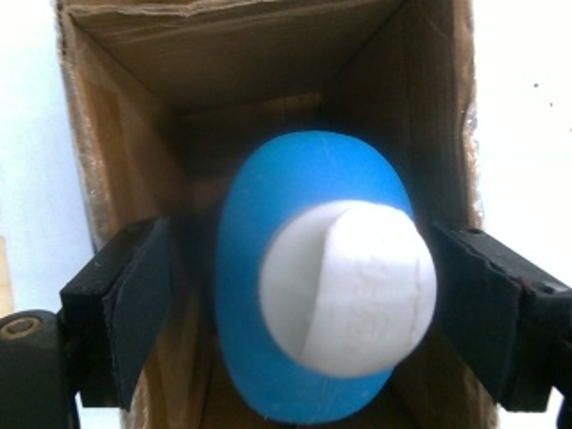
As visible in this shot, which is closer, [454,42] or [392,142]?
[454,42]

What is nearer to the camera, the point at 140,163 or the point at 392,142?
the point at 140,163

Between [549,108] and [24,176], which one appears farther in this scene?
[549,108]

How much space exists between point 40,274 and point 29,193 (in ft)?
0.178

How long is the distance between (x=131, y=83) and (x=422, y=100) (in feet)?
0.291

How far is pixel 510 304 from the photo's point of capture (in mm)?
69

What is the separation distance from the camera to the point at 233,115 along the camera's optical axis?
0.814 ft

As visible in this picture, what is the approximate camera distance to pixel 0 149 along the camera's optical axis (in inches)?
9.49

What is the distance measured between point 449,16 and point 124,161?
93 mm

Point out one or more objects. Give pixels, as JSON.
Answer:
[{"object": "bottle", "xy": [317, 295]}, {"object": "box", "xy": [138, 115]}]

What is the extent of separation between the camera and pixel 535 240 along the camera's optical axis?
281 mm

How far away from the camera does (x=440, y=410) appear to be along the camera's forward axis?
12.9 cm

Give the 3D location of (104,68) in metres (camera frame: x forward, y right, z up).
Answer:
(0.089, -0.043, 0.035)

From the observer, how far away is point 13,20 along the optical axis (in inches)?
9.31

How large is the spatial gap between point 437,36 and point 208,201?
17.6 cm

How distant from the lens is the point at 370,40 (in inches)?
5.46

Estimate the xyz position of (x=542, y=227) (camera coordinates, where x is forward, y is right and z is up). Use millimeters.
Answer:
(281, 177, -9)

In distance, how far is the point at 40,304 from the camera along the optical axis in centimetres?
24.9
